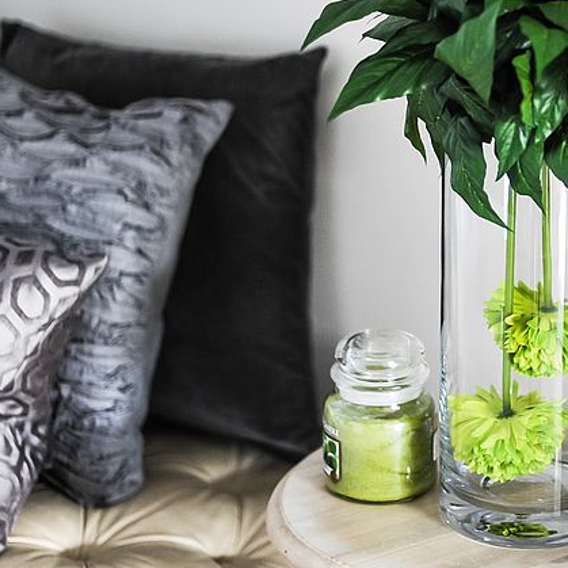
Longest visible extent of the candle jar? (in m)
Answer: 0.13m
Give your best guess for how wide the glass candle jar lid is. (in m)
Answer: 0.07m
What's the grasp width for the candle jar? (in m)
Answer: 0.08m
